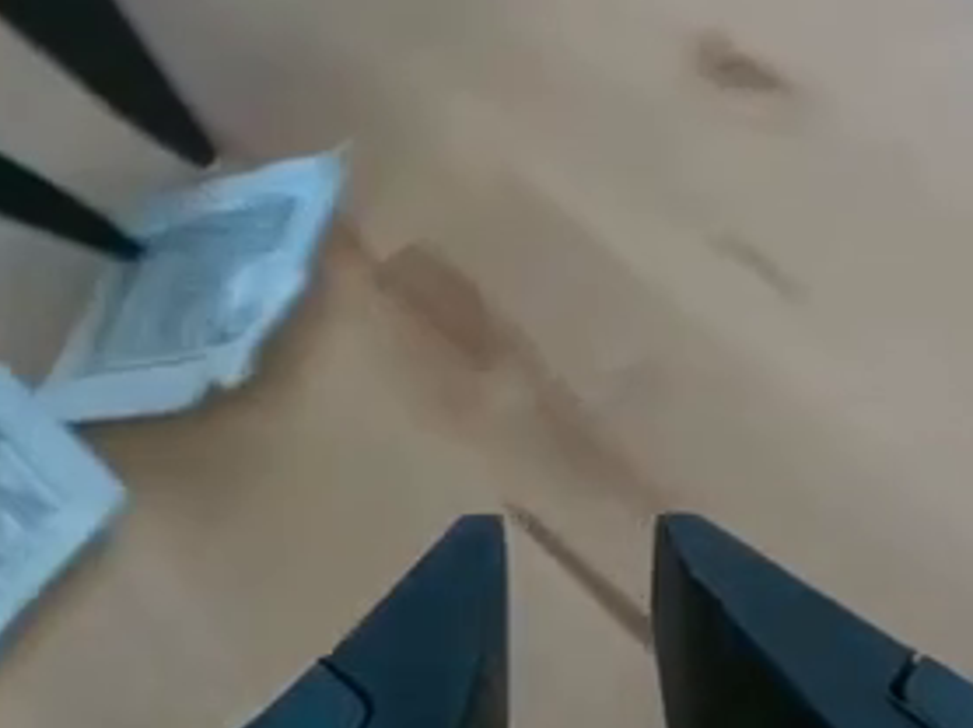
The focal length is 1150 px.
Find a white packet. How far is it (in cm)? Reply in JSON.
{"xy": [187, 316], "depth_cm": 20.5}
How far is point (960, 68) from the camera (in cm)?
18.8
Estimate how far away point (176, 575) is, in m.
0.185
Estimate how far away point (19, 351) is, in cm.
21.7
